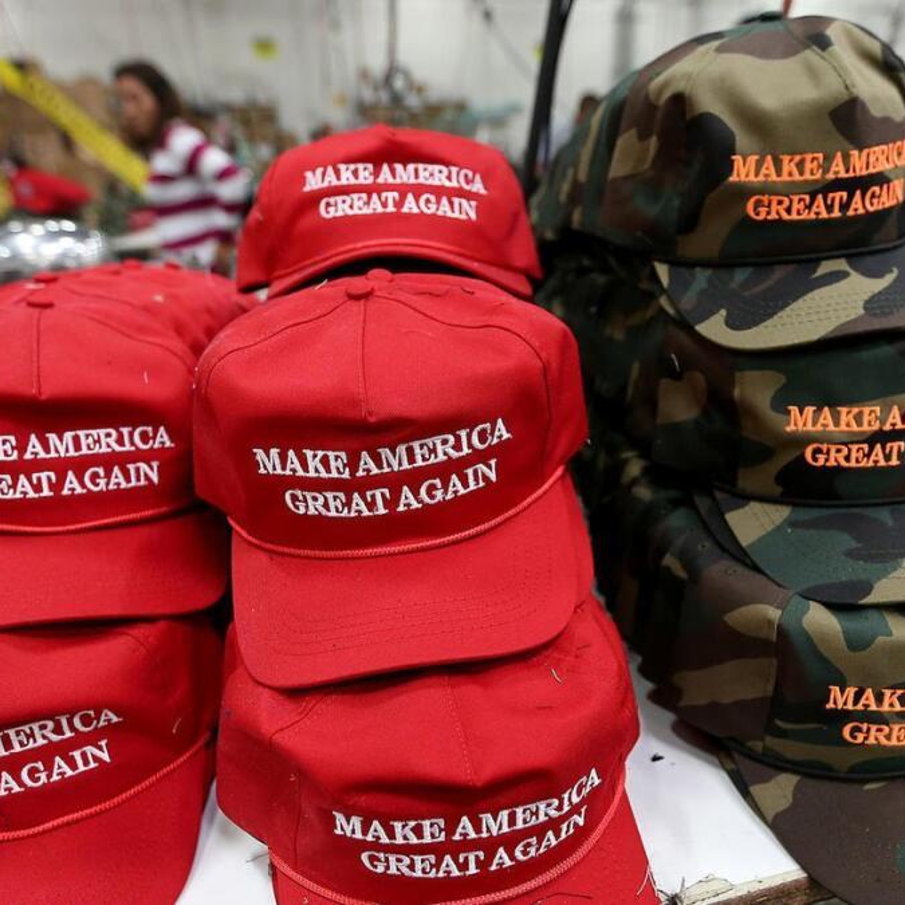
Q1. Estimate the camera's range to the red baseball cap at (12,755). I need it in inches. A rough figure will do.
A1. 13 in

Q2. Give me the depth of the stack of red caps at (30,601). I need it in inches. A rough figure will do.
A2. 14 in

